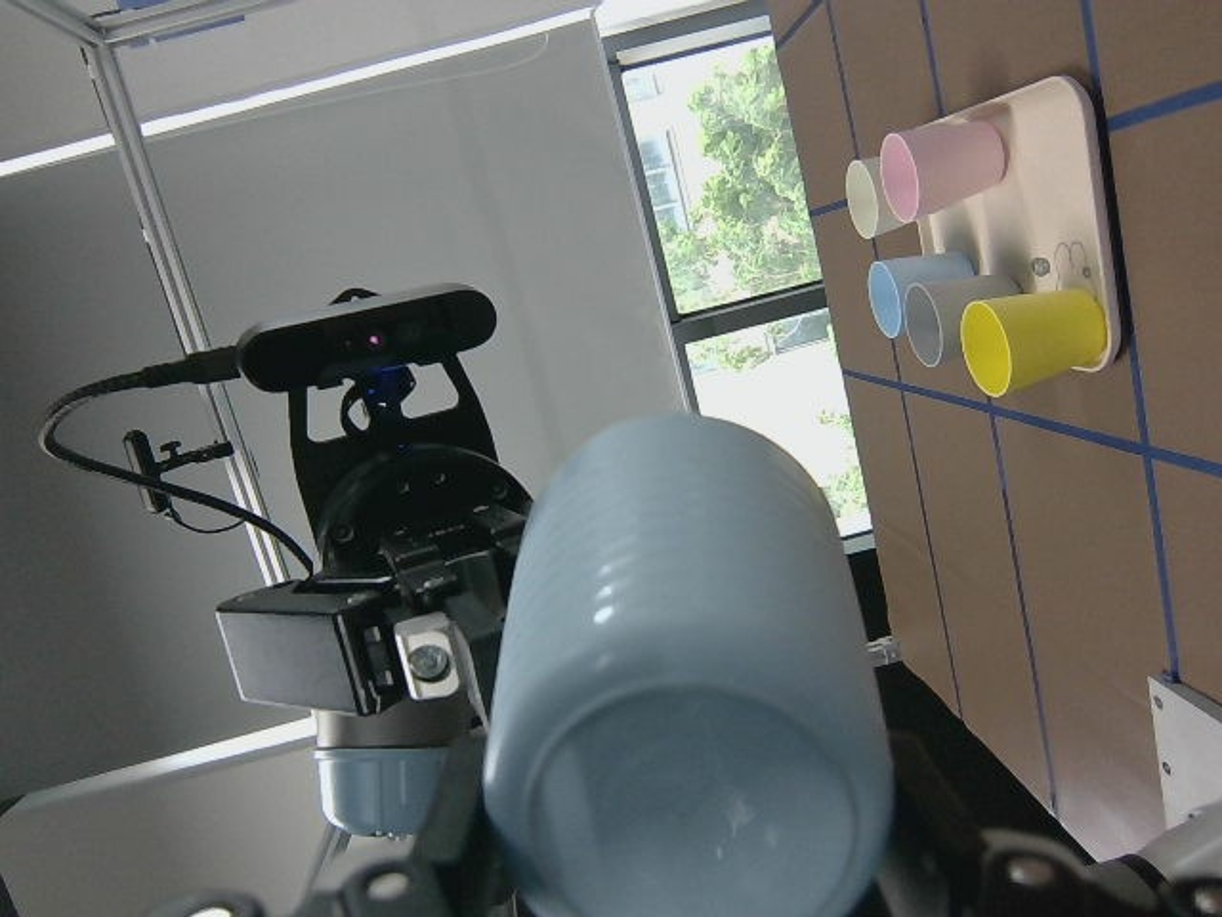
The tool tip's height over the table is forty centimetres.
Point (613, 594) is forty centimetres above the table.
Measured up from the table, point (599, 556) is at forty centimetres.
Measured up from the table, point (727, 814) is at thirty-nine centimetres.
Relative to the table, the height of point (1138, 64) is zero centimetres.
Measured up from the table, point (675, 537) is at thirty-nine centimetres.
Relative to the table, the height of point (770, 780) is thirty-nine centimetres.
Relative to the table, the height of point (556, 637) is forty-one centimetres.
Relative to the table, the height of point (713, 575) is thirty-nine centimetres.
